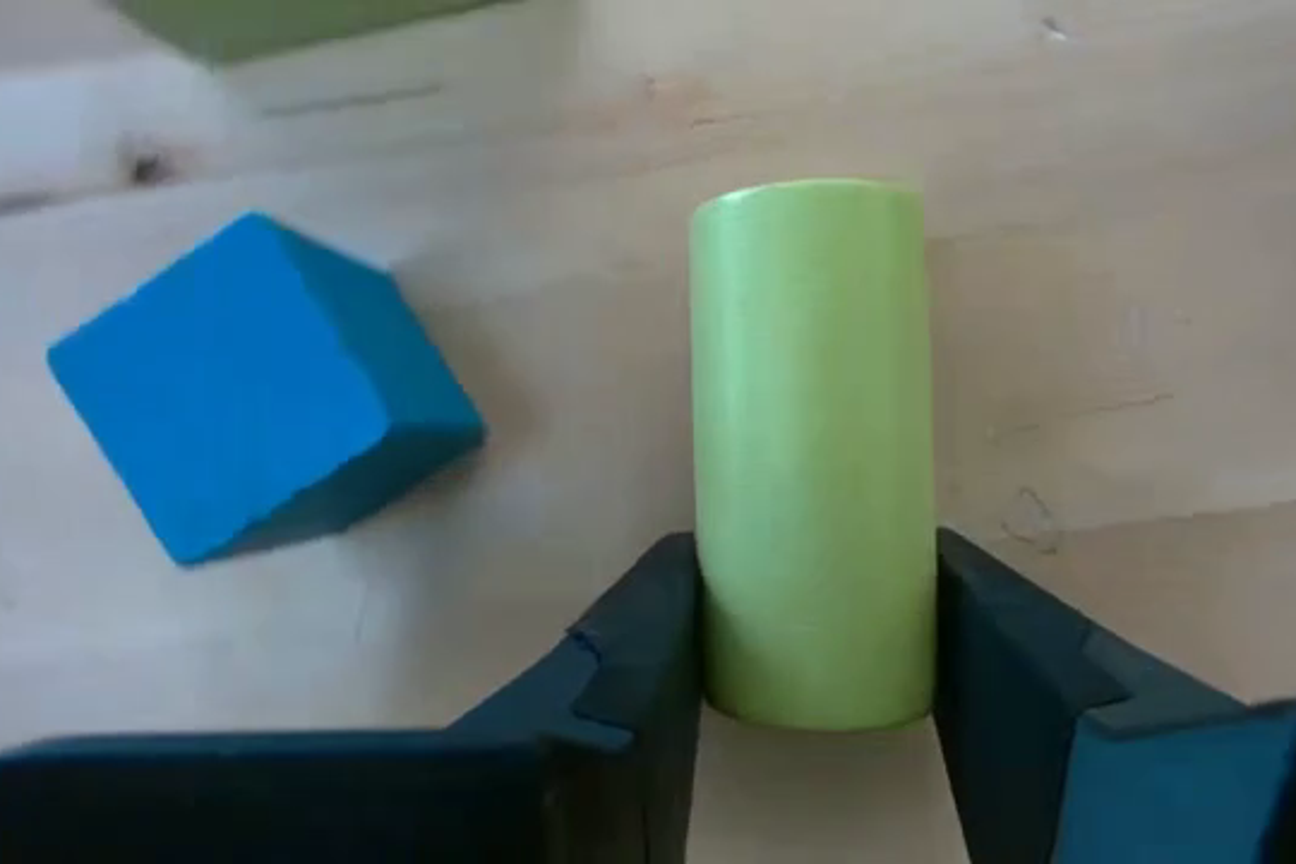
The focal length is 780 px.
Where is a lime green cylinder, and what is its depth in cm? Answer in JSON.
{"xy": [814, 454], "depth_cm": 8.1}
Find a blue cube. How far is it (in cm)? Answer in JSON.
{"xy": [270, 399], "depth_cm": 8.2}
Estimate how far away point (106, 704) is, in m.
0.112
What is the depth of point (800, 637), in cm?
8.3
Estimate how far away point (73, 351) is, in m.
0.084
